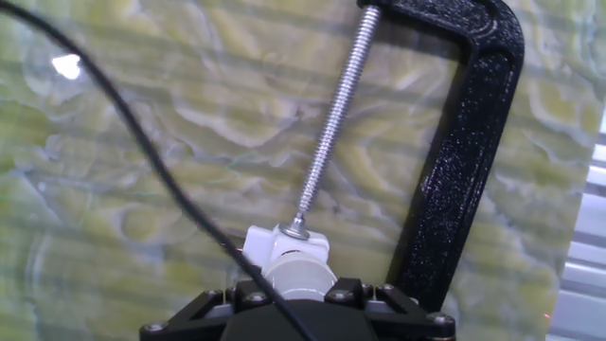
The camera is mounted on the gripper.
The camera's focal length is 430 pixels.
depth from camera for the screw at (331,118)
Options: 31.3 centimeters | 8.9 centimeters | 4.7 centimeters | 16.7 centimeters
31.3 centimeters
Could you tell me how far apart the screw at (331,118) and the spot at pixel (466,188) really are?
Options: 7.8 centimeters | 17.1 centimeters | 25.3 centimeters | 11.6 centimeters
11.6 centimeters
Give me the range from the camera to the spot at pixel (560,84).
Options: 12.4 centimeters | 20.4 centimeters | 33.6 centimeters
33.6 centimeters
